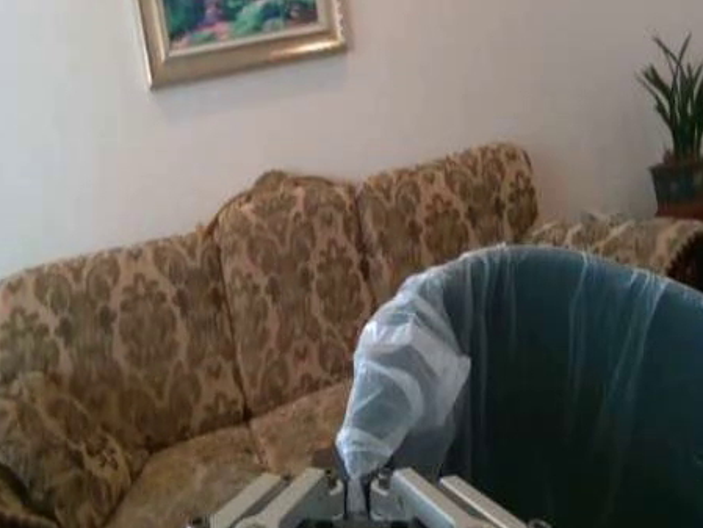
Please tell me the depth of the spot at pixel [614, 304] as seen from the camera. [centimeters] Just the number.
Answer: 30.6
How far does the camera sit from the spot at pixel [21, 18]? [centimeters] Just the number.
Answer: 176.0
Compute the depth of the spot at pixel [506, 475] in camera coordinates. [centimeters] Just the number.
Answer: 31.2
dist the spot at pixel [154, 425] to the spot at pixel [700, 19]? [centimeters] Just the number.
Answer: 309.6
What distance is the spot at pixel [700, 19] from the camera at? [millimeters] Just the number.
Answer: 2831
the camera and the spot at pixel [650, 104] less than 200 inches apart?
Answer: Yes.
